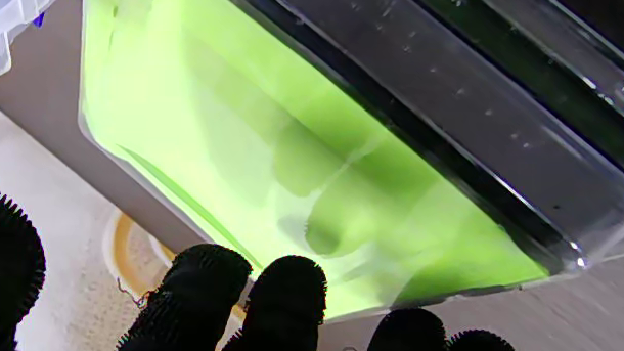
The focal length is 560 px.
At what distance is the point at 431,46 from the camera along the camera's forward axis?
0.104 meters

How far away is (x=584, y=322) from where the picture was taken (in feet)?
0.732

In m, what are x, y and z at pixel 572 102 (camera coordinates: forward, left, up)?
(0.104, -0.043, 0.012)

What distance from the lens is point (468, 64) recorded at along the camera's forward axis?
10.4cm

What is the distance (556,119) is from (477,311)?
16.2 cm

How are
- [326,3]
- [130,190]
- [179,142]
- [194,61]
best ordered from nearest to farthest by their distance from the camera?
1. [326,3]
2. [194,61]
3. [179,142]
4. [130,190]

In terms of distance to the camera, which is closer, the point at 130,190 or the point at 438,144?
the point at 438,144

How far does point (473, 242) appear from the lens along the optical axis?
0.122m

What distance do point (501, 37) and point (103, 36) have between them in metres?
0.094

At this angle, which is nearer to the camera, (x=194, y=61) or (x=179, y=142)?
(x=194, y=61)

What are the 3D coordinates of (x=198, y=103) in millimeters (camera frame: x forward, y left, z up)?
(139, 29, 18)

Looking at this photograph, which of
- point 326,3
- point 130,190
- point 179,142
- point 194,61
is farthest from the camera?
point 130,190

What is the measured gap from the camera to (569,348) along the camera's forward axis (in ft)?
0.782

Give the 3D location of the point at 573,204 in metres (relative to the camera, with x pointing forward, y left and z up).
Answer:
(0.108, -0.044, -0.005)

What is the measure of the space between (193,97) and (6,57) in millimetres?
109

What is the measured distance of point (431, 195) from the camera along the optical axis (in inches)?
4.65

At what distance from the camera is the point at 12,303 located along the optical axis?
76 mm

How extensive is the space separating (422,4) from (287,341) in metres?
0.072

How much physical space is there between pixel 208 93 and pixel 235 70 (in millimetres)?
15

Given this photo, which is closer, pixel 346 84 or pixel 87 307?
pixel 346 84

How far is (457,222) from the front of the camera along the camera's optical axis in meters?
0.120

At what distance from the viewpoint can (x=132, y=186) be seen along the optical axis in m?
0.377

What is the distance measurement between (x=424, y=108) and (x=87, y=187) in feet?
1.253
